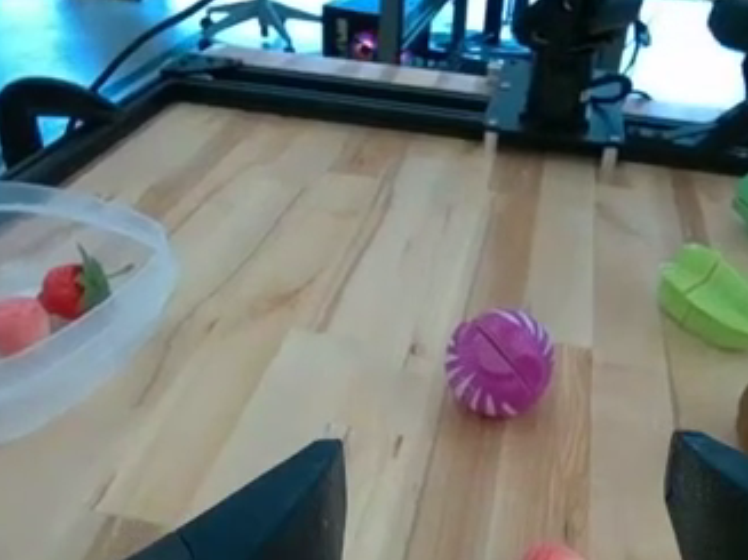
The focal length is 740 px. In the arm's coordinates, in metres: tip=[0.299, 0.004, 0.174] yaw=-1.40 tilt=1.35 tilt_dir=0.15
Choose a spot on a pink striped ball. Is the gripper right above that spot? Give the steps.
Pink striped ball: at (502, 353)
Going straight down, the gripper lands: below the picture
Offset right in the picture ≈ 0.034 m
Offset up in the picture ≈ 0.220 m
Picture right, in the arm's axes = (cos(yaw), sin(yaw)) = (cos(-1.40), sin(-1.40)) = (0.170, -0.985)
Picture up, in the arm's axes = (-sin(yaw), cos(yaw)) = (0.985, 0.170)
Move = offset right × picture right + offset up × picture up = 0.034 × (0.170, -0.985) + 0.220 × (0.985, 0.170) = (0.222, 0.004) m
New position = tip + move = (0.299, 0.004) + (0.222, 0.004) = (0.521, 0.008) m
Distance to move = √(0.222² + 0.004²) = 0.222 m
Lined up (within 0.02 m)? 0.222 ≥ 0.02, so no
